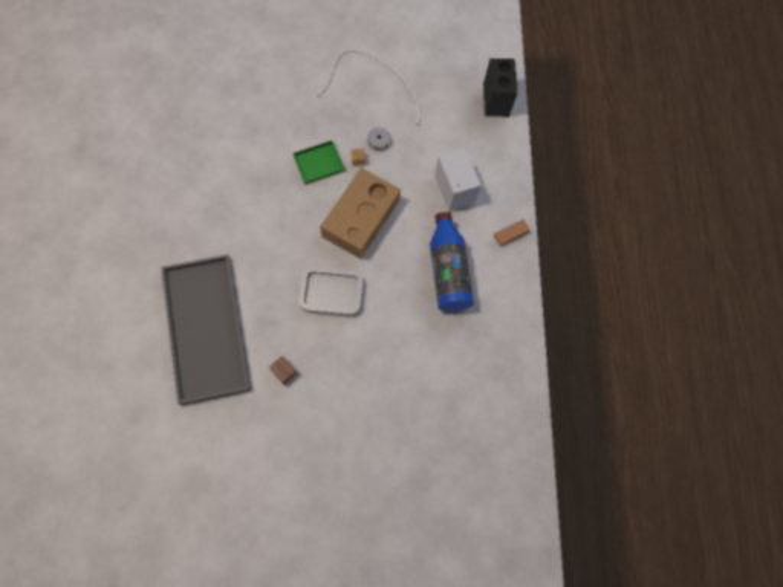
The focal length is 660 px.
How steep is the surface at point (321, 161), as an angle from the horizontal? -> 0°
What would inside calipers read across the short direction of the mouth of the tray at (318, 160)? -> 6 centimeters
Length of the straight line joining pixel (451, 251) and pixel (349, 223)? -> 18 centimeters
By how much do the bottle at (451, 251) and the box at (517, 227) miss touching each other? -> 6 centimeters
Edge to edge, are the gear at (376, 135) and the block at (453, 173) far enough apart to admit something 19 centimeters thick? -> no
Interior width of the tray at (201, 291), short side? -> 10 centimeters
